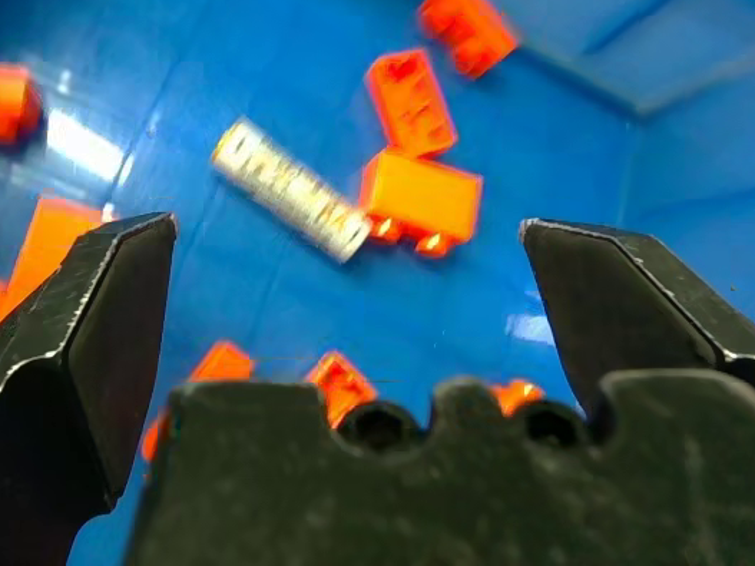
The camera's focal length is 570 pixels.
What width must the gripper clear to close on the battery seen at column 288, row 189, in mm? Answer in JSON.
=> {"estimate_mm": 16}
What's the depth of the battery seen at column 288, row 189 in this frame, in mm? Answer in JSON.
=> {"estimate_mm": 159}
